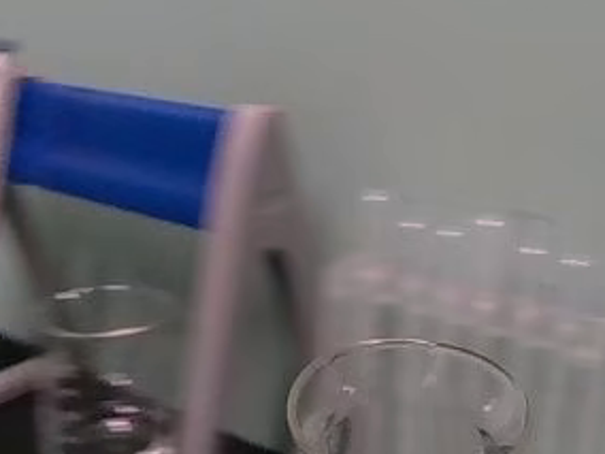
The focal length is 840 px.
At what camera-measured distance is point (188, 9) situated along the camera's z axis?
0.585 meters

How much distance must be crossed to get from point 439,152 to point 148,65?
247 millimetres

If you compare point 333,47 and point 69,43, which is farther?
point 69,43

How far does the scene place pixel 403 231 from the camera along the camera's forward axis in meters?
0.450

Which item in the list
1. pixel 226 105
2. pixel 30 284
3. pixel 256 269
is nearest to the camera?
pixel 256 269

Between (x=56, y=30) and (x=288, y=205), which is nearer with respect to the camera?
(x=288, y=205)

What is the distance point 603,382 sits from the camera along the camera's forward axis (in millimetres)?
454

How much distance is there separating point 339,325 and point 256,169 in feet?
0.331

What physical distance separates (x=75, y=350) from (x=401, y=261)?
0.750 ft

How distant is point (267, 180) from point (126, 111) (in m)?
0.106

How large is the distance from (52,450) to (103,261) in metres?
0.176

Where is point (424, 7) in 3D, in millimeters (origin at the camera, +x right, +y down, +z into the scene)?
(70, -125, 473)

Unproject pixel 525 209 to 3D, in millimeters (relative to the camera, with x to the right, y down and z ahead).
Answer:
(125, -10, 463)

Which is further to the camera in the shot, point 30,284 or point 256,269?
point 30,284

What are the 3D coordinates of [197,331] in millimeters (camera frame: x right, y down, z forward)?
(-57, 57, 465)

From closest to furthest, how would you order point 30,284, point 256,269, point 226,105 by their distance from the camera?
1. point 256,269
2. point 226,105
3. point 30,284

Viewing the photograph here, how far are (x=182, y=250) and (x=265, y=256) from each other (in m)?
0.166

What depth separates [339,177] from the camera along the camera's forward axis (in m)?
0.539

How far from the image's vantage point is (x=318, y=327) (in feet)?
1.752

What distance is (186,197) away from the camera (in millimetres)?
479

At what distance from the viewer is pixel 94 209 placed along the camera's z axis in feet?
2.281

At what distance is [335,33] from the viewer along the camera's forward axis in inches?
20.28

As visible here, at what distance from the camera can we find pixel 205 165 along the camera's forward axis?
472 mm
